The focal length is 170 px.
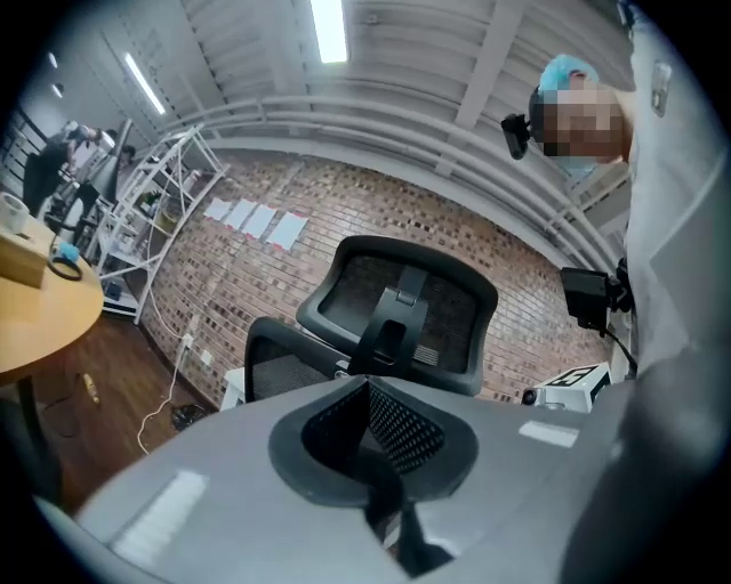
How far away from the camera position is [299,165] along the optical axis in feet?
4.431

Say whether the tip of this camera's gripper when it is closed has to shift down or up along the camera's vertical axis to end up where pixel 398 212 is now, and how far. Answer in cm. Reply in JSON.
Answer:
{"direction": "up", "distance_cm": 65.1}

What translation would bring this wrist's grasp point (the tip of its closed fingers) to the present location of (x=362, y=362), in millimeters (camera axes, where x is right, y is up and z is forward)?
(-10, -42, 109)

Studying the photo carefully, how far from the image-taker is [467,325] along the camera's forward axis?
0.262 meters

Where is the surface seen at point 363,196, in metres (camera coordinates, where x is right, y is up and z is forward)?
(-0.004, 0.746, 1.267)

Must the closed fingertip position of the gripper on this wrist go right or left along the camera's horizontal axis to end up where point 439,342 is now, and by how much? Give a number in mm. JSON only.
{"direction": "right", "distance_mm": 114}

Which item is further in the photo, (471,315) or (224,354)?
(224,354)

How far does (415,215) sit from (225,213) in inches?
63.99

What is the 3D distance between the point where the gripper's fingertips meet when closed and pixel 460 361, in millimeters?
220

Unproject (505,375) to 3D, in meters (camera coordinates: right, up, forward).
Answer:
(1.016, -0.615, 0.966)

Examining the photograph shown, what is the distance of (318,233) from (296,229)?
17.2 cm

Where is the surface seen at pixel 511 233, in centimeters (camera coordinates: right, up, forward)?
(134.6, 53.0, 126.1)

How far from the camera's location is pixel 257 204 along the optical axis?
123.6 cm

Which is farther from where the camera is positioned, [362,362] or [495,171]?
[495,171]

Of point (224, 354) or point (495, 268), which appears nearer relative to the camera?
point (224, 354)

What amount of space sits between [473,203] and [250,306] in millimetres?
1990

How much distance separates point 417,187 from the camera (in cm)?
131.3

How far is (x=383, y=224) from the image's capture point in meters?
1.210

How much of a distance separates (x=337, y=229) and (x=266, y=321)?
1015 mm

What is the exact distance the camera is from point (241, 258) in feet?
3.678

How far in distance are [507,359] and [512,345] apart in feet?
0.384

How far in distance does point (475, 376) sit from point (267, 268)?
4.116 ft

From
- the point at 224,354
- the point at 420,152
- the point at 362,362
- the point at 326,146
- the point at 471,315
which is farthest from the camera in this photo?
the point at 326,146

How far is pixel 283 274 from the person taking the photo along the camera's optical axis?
110.1 cm

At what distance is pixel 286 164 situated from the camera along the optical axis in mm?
1357

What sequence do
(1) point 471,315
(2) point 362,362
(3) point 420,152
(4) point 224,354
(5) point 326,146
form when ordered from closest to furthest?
(2) point 362,362, (1) point 471,315, (4) point 224,354, (3) point 420,152, (5) point 326,146

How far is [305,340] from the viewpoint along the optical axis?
0.270 metres
